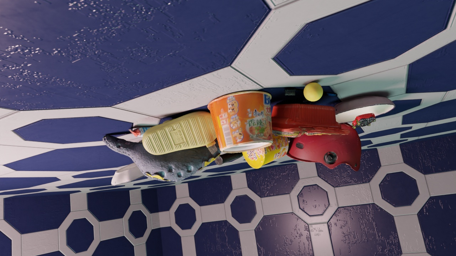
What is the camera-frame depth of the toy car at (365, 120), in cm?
92.1
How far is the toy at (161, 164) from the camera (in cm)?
89.9
